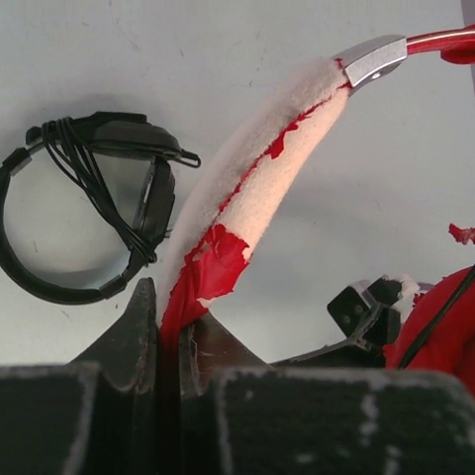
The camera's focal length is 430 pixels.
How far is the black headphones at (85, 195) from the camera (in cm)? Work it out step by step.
Actual span ≈ 18.5 cm
Opposite edges: (39, 297), (123, 113)
Apparent span = √((123 − 39)² + (297 − 113)²) = 202 px
Distance = focal length × actual span / apparent span = 430 × 18.5 / 202 = 39.4 cm
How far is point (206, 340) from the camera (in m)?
0.090
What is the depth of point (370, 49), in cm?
8.7
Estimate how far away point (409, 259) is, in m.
0.557
